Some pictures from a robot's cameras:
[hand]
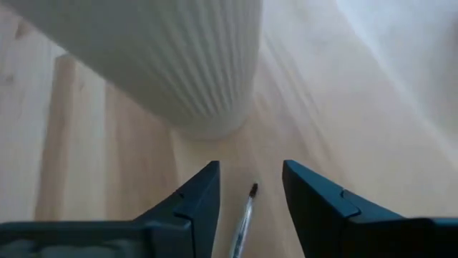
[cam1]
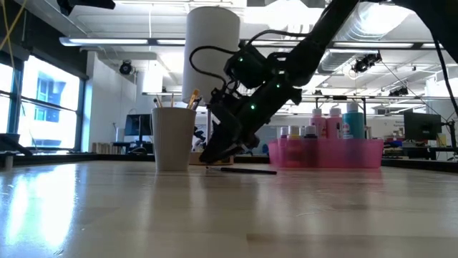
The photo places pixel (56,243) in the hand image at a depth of 34 mm.
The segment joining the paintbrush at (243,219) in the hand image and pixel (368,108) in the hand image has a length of 93 mm.
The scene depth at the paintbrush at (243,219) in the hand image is 115 mm.
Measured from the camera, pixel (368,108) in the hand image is 131 mm away.
